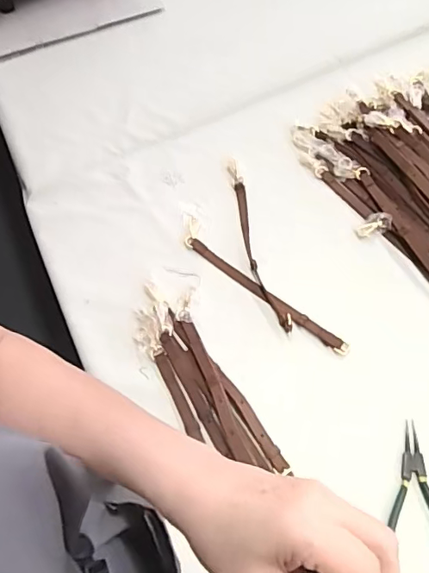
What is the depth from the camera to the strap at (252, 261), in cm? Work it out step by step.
Opposite edges: (228, 163), (286, 332)
Actual size across the line of sight ≈ 27.8 cm
Size in pixels = sqrt((286 - 228)^2 + (332 - 163)^2) = 179 px
Focal length ≈ 520 px
Depth = focal length * actual size / size in pixels = 520 * 27.8 / 179 = 80.8 cm
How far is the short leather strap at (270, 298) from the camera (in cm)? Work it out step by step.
Opposite edges: (185, 243), (343, 353)
Actual size across the line of sight ≈ 28.8 cm
Size in pixels = sqrt((343 - 185)^2 + (353 - 243)^2) = 193 px
Depth = focal length * actual size / size in pixels = 520 * 28.8 / 193 = 77.6 cm
